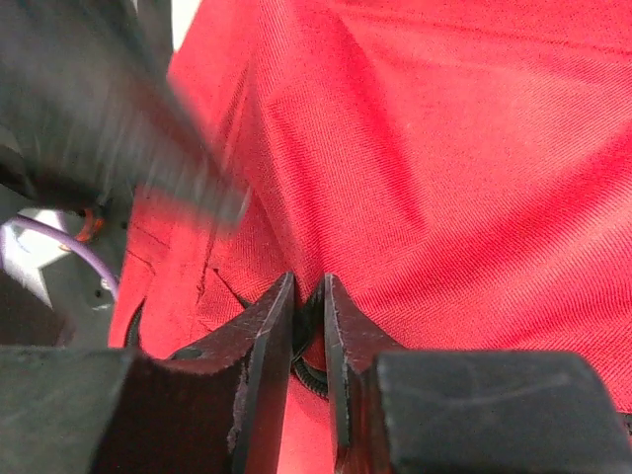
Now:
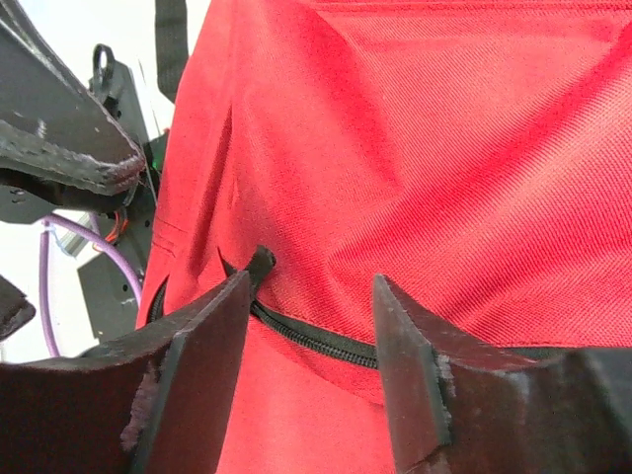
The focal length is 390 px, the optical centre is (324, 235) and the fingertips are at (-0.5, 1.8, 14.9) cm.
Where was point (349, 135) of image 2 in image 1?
[372, 166]
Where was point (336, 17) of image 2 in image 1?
[357, 23]
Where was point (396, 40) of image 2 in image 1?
[425, 62]
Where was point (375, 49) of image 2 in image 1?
[401, 68]
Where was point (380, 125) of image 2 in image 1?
[404, 157]
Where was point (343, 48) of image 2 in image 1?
[365, 61]
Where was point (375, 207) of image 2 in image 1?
[400, 250]
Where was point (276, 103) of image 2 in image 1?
[300, 118]
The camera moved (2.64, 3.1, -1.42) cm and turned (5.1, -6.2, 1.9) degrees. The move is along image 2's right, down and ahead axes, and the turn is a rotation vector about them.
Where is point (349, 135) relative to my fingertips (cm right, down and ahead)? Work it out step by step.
Same point in image 1: (372, 166)
Lens distortion: small
Without the rotation = (372, 166) rotated by (-5.1, 6.2, -1.9) degrees = (413, 198)
Disparity in x = 413 - 349 = 64 px
Pixels from centre = 413 - 324 = 89 px
Depth = (focal length × move right - pixels from centre × move ahead) / disparity = (390 × 2.64 - 89 × (-1.42)) / 64 = (1029.6 - (-126.38)) / 64 = 1155.98 / 64 = 18.1 cm
Right of the camera = (x - centre x) × depth / focal length = (349 - 324) × 18.1 / 390 = 1.2 cm
Down from the camera = (y - centre y) × depth / focal length = (135 - 235) × 18.1 / 390 = -4.6 cm
Offset = (right, down, depth) - fingertips = (1.2, -4.6, 18.1) - (-0.5, 1.8, 14.9) = (1.7, -6.4, 3.2) cm
Would the fingertips close on that exact spot? no
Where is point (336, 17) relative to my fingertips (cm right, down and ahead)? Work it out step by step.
Same point in image 1: (357, 23)
Lens distortion: small
Without the rotation = (357, 23) rotated by (-5.1, 6.2, -1.9) degrees = (391, 62)
Disparity in x = 391 - 336 = 55 px
Pixels from centre = 391 - 324 = 67 px
Depth = (focal length × move right - pixels from centre × move ahead) / disparity = (390 × 2.64 - 67 × (-1.42)) / 55 = (1029.6 - (-95.14)) / 55 = 1124.74 / 55 = 20.4 cm
Right of the camera = (x - centre x) × depth / focal length = (336 - 324) × 20.4 / 390 = 0.6 cm
Down from the camera = (y - centre y) × depth / focal length = (17 - 235) × 20.4 / 390 = -11.4 cm
Offset = (right, down, depth) - fingertips = (0.6, -11.4, 20.4) - (-0.5, 1.8, 14.9) = (1.1, -13.2, 5.5) cm
Would the fingertips close on that exact spot? no
